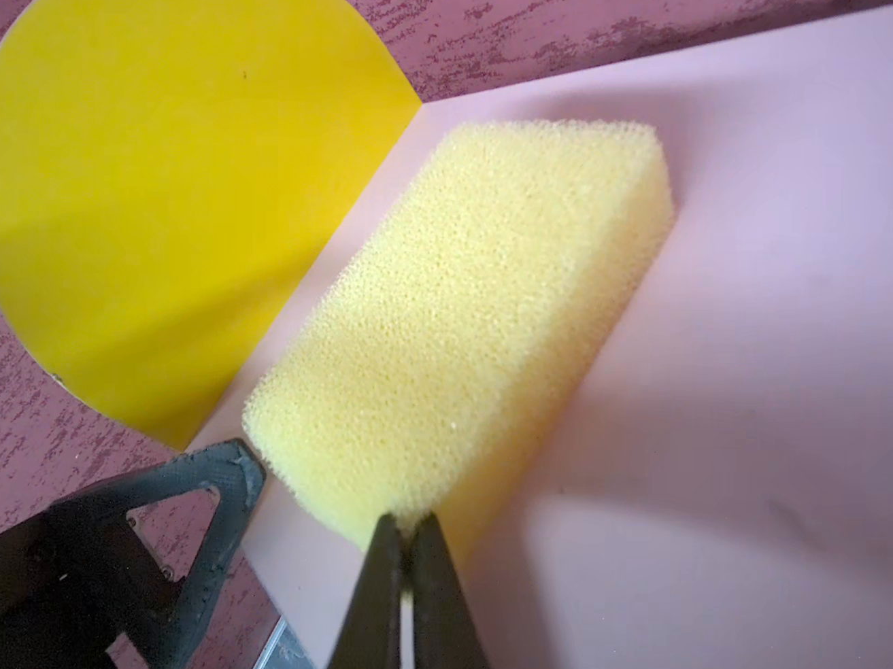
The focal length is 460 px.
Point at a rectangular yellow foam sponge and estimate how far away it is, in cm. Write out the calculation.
Position in the image: (402, 413)
Endpoints: (327, 524), (589, 123)
Apparent span = √((589 - 327)² + (524 - 123)²) = 479 px
Actual span ≈ 10.6 cm
Distance = focal length · actual span / apparent span = 460 · 10.6 / 479 = 10.2 cm
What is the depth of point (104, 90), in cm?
16.3
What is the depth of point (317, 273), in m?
0.218
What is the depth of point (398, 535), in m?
0.085
